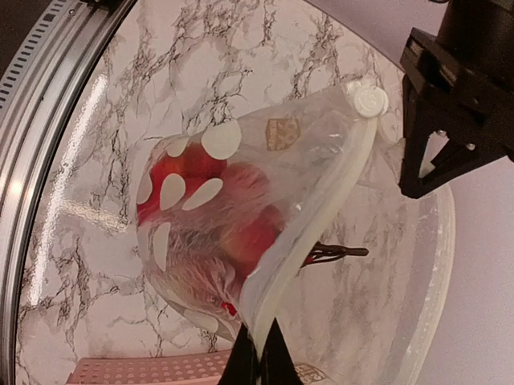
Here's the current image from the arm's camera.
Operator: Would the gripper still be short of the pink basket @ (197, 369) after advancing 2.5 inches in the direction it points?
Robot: yes
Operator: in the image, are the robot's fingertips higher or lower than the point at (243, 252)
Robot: lower
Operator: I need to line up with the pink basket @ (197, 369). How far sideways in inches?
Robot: left: 2.7 inches
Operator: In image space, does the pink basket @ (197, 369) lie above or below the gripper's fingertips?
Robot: below
